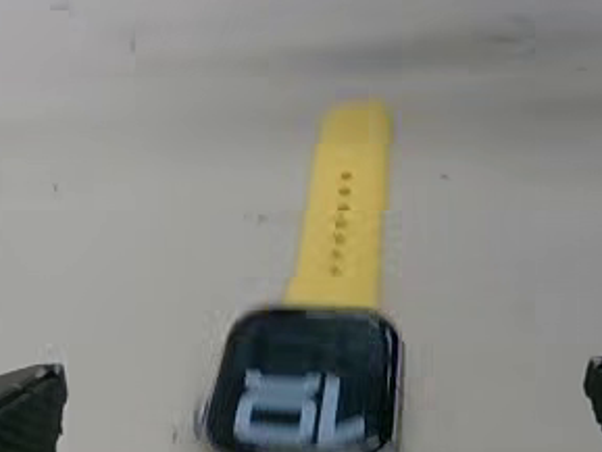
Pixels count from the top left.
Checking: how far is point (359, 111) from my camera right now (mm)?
262 mm
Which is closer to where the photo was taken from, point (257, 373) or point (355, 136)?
point (257, 373)
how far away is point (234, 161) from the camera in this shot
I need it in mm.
248 mm
